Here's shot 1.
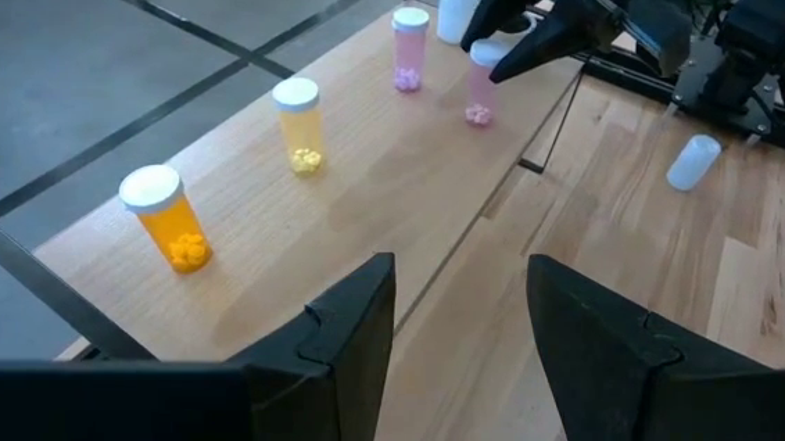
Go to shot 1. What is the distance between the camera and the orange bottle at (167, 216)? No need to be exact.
21 cm.
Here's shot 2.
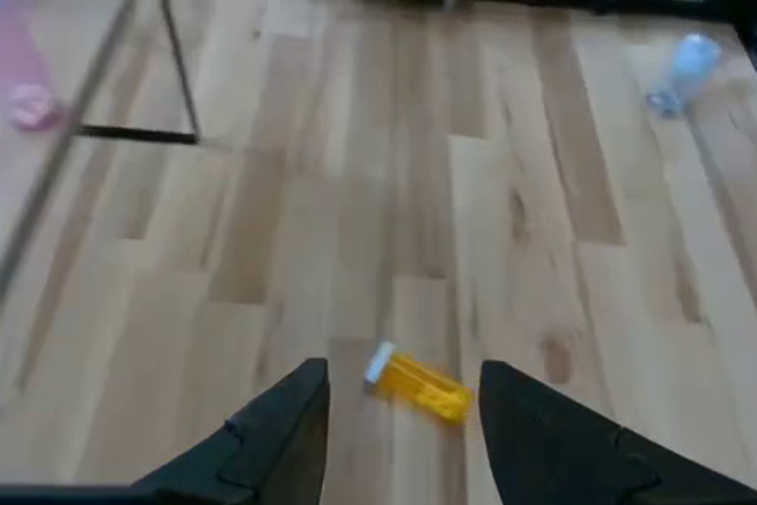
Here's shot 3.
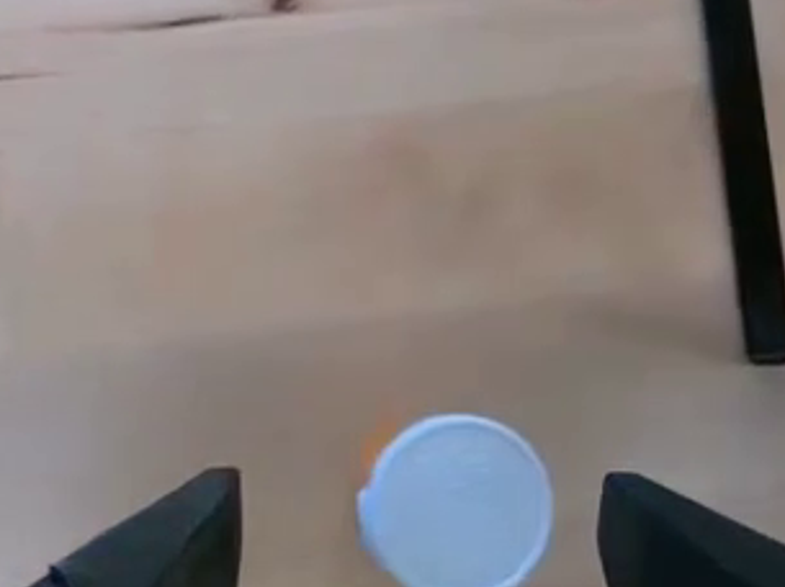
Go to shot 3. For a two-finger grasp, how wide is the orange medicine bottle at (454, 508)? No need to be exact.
3 cm.
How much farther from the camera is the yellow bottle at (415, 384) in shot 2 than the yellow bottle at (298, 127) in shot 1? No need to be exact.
5 cm.
